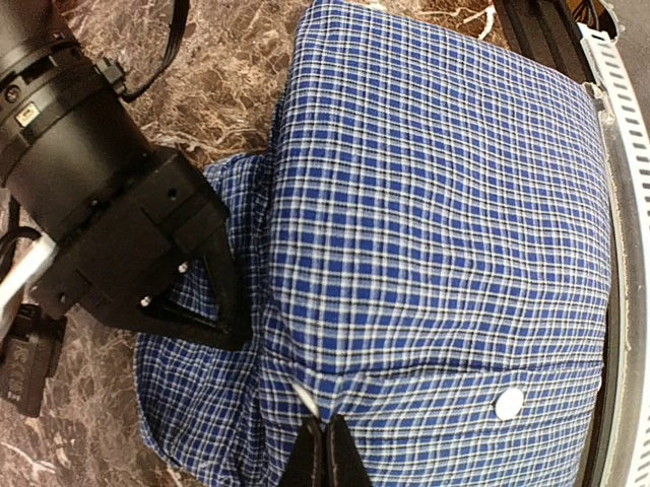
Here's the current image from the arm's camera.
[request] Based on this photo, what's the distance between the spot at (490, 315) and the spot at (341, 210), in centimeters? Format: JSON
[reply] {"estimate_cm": 6.8}
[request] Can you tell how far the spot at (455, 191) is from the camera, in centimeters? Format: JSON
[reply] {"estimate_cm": 12.4}
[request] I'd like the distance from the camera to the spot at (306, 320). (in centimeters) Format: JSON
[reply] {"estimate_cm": 11.1}
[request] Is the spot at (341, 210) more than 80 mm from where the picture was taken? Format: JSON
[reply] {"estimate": true}
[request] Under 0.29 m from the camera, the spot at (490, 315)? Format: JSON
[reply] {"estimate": true}
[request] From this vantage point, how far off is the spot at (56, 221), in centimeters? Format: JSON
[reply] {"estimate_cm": 9.6}
